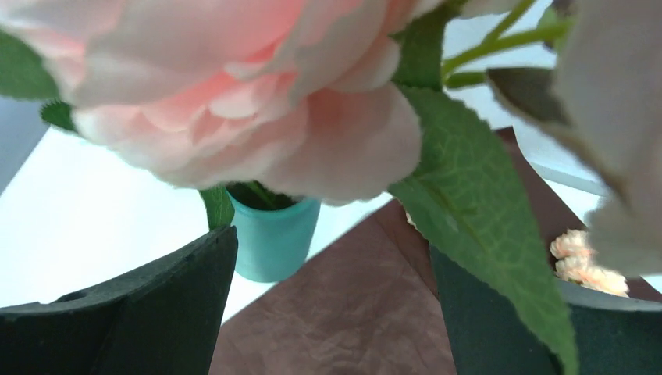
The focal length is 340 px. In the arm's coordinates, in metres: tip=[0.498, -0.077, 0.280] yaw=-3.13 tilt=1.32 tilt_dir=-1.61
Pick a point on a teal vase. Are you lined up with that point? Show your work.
Teal vase: pixel (274, 232)
Going straight down, the gripper lands at: (295, 300)
Error right in the picture ≈ -0.026 m
Error up in the picture ≈ 0.023 m
Picture right, in the arm's axes = (cos(yaw), sin(yaw)) = (cos(-3.13), sin(-3.13)) = (-1.000, -0.012)
Picture up, in the arm's axes = (-sin(yaw), cos(yaw)) = (0.012, -1.000)
Move = error right × picture right + error up × picture up = -0.026 × (-1.000, -0.012) + 0.023 × (0.012, -1.000) = (0.026, -0.023) m
Goal = tip + move = (0.498, -0.077) + (0.026, -0.023) = (0.524, -0.100) m
Distance to move = √(0.026² + (-0.023)²) = 0.035 m
Lined up (within 0.02 m)? 0.035 ≥ 0.02, so no
